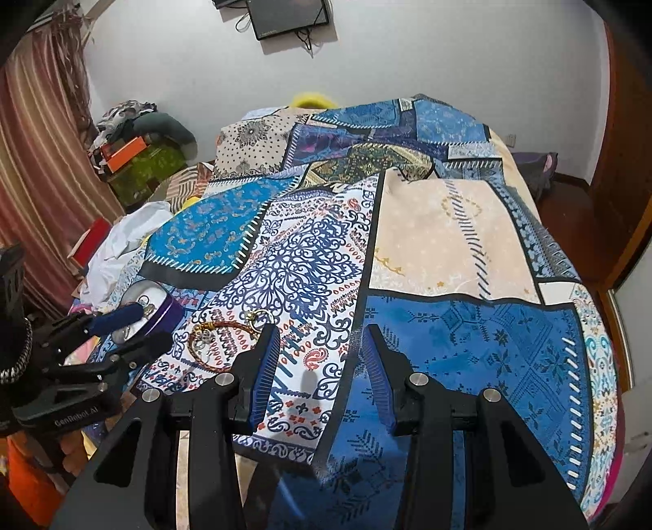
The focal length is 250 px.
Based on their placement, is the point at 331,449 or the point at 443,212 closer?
the point at 331,449

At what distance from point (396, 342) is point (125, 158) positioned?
171.4 cm

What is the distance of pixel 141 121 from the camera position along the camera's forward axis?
3.587ft

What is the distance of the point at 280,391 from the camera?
0.485 feet

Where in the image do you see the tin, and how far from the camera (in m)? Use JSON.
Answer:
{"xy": [161, 306], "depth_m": 0.237}

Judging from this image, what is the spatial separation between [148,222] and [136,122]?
918 millimetres

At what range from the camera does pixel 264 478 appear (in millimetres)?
93

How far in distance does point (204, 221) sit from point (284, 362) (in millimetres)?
303

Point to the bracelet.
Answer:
(222, 338)

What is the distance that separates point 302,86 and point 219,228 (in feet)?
4.179

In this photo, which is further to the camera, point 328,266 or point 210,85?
point 210,85

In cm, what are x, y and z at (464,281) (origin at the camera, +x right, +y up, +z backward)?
(12.1, -0.9, -18.2)

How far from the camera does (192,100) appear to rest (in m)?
1.249

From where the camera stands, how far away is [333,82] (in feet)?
3.664

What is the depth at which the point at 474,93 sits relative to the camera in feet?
3.114

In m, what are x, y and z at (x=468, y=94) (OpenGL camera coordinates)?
(0.848, 0.985, -0.969)

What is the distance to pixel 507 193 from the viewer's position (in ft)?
0.878

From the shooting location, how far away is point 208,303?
0.711ft

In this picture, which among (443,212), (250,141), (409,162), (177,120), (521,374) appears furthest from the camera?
(177,120)
